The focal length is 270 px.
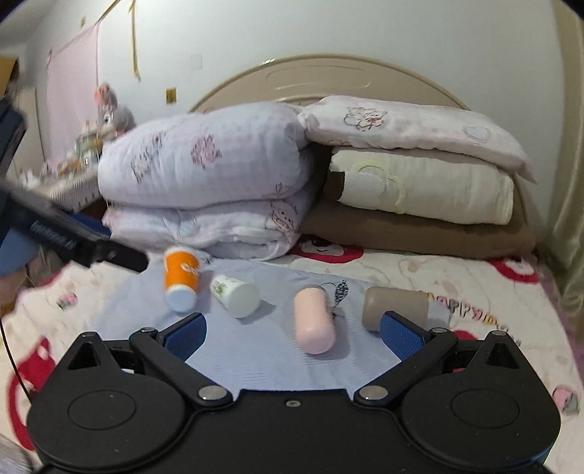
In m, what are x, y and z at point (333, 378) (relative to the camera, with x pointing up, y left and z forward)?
(-0.181, -0.059, 0.368)

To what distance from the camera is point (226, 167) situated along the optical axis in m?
0.555

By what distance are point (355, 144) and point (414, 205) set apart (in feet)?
0.656

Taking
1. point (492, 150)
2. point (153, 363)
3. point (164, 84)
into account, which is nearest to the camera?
point (153, 363)

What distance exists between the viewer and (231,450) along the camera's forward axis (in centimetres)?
4.1

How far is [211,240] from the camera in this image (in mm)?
651

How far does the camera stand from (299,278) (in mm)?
576

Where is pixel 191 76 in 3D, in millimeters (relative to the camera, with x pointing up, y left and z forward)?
(870, 491, 1053)

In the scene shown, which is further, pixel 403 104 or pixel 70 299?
pixel 403 104

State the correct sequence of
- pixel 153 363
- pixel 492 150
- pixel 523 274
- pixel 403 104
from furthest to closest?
1. pixel 403 104
2. pixel 523 274
3. pixel 492 150
4. pixel 153 363

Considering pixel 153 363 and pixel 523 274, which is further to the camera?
pixel 523 274

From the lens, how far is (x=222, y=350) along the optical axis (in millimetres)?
422

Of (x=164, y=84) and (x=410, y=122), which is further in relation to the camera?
(x=164, y=84)

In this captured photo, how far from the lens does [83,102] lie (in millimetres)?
1293

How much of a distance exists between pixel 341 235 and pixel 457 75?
31.44 inches

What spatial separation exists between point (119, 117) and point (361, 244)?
144.6 cm

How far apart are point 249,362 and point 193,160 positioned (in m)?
0.446

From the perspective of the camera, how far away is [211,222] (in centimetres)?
64.5

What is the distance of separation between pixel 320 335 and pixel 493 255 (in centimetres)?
53.0

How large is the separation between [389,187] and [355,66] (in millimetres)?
576

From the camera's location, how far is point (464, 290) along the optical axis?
1.714 feet

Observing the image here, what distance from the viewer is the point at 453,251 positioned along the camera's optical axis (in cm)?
60.5

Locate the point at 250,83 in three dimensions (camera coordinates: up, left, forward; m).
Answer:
(0.693, 0.169, 0.937)
